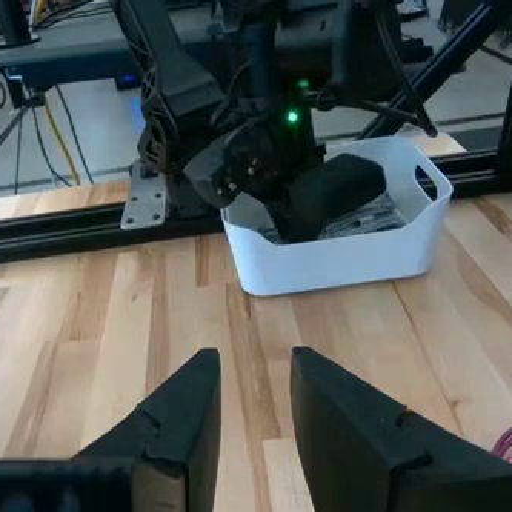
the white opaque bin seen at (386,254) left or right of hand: right
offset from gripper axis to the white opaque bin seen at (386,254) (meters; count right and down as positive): (0.147, 0.075)
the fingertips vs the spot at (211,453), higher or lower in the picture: higher
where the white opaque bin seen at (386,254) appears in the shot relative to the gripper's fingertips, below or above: above
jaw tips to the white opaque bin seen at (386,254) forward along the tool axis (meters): 0.327
